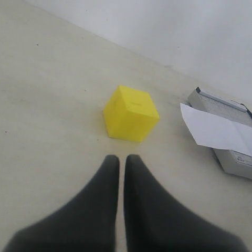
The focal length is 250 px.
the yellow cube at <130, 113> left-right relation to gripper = right
